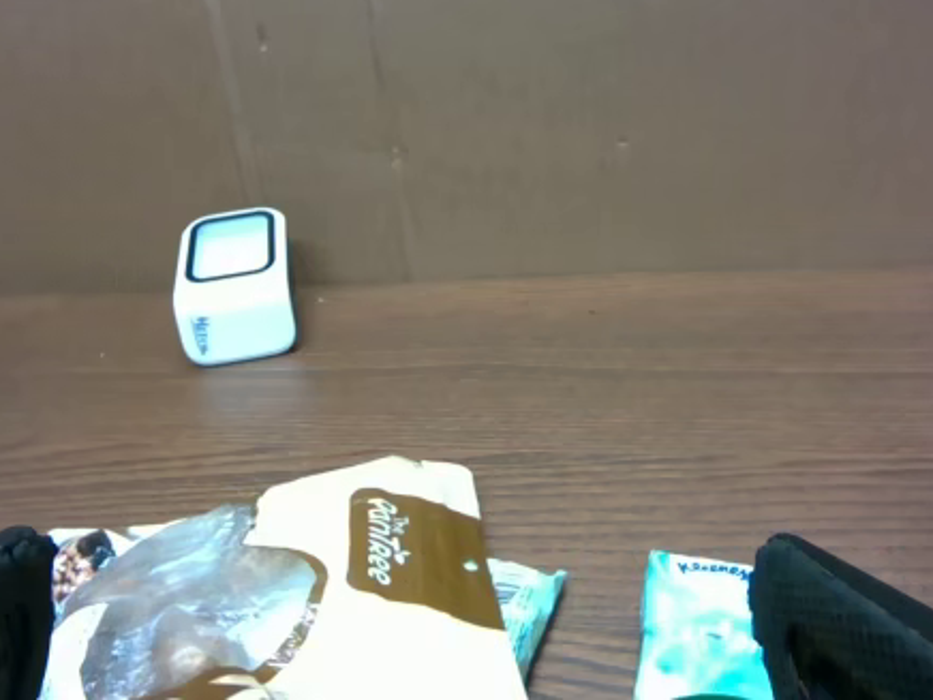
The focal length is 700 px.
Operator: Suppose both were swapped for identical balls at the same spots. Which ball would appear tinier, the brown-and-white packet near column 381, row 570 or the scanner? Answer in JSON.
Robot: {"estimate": "the scanner"}
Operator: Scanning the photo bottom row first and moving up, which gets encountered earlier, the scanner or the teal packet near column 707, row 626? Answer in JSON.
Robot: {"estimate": "the teal packet"}
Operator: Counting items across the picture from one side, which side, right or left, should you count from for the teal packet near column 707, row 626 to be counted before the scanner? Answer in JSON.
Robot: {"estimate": "right"}
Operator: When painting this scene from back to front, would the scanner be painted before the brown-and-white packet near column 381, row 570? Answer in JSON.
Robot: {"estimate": "yes"}
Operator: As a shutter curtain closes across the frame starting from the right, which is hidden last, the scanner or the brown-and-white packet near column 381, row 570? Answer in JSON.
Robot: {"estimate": "the scanner"}
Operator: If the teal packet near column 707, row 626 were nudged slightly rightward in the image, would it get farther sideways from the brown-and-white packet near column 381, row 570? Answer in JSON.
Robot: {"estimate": "yes"}
